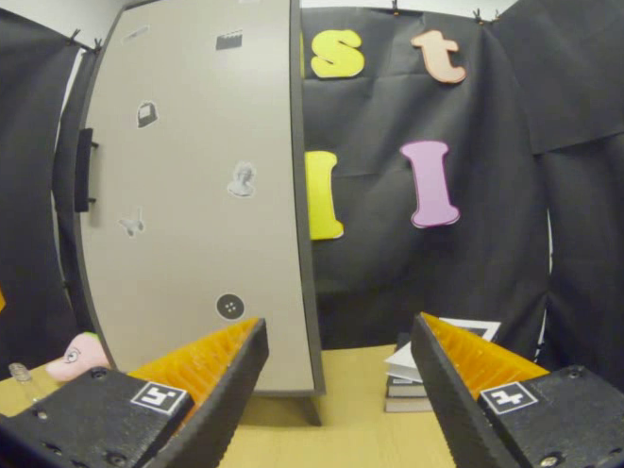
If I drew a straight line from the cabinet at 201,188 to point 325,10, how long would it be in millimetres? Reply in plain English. The estimated distance from point 325,10 to the cabinet at 201,188 is 1003 millimetres.
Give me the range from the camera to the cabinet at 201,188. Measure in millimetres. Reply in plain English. From the viewpoint of this photo, the cabinet at 201,188 is 398 millimetres away.
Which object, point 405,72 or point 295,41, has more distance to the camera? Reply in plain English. Of point 405,72 and point 295,41, the more remote from the camera is point 405,72.
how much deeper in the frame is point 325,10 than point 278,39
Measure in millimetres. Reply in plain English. The range offset of point 325,10 beyond point 278,39 is 463 millimetres.
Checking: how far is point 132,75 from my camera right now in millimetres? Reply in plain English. Point 132,75 has a depth from the camera of 384 millimetres.
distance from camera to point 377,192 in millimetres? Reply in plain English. Point 377,192 is at a depth of 926 millimetres.
